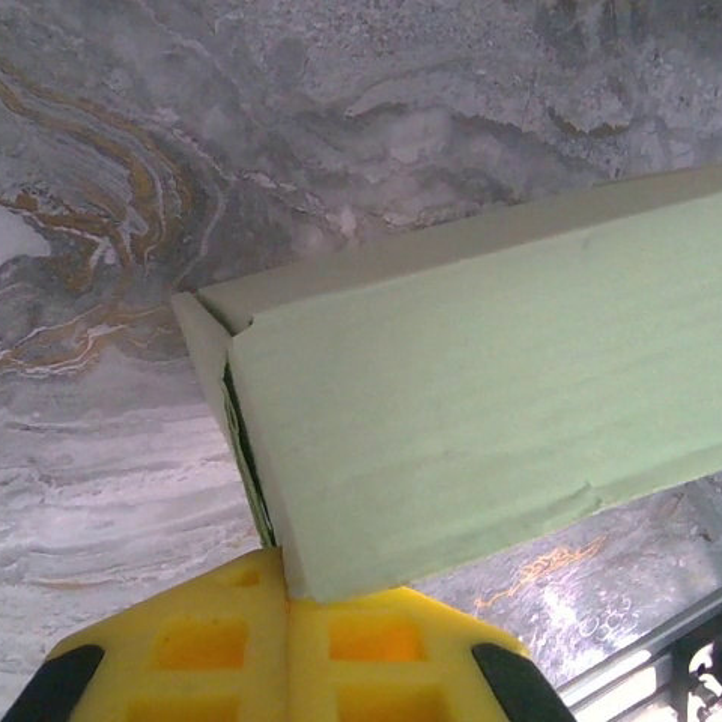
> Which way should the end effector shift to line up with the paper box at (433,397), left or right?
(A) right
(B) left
(A) right
